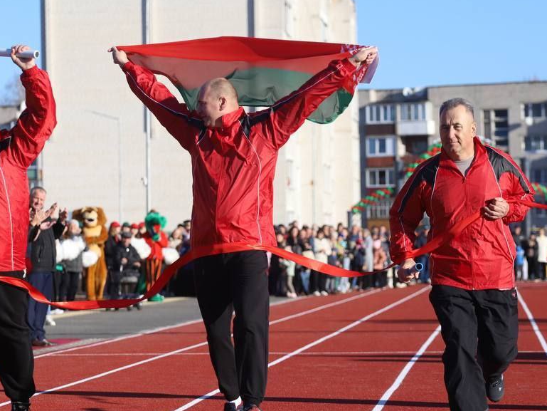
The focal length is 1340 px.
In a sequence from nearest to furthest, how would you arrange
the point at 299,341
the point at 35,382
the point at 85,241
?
the point at 35,382, the point at 299,341, the point at 85,241

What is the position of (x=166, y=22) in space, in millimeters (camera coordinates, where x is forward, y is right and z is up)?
(60331, -4855, 8263)

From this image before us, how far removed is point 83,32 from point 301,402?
5186 centimetres

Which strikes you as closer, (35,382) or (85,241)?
(35,382)

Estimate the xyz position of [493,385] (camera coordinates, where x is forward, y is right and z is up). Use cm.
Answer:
(903, 148, -121)

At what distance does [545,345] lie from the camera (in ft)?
53.2

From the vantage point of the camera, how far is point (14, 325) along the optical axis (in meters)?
8.30

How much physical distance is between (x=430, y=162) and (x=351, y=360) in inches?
249

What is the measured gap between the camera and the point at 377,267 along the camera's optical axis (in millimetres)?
42956

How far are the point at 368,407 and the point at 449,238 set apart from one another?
2311mm

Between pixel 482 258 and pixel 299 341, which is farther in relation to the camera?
pixel 299 341

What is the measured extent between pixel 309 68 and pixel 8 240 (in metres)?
2.44

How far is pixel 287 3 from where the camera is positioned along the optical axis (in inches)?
2402

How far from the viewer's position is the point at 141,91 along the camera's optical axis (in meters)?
8.59

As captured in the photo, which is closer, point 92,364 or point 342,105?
point 342,105

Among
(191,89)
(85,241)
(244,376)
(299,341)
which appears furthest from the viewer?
(85,241)

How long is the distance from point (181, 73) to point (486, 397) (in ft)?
10.1

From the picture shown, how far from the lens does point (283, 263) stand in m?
36.8

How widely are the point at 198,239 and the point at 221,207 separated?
26 centimetres

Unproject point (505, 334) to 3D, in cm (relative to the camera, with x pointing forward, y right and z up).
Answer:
(836, 145, -80)

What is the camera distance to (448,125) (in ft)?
26.9

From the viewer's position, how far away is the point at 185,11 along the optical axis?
60.3 meters

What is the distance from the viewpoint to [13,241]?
325 inches
